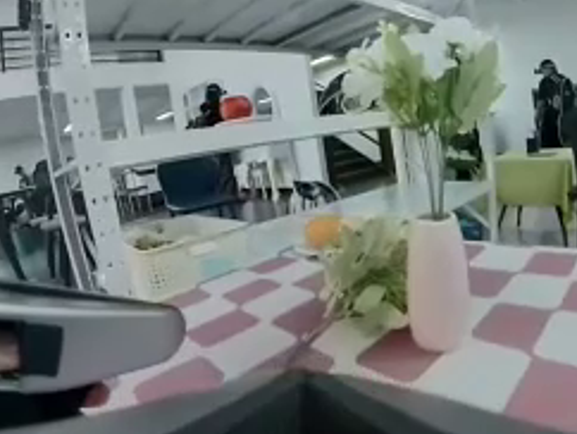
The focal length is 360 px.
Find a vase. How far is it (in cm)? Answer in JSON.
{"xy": [439, 284], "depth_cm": 30.0}
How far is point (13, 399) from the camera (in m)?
0.120
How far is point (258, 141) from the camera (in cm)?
82.7
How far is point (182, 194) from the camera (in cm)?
227.6
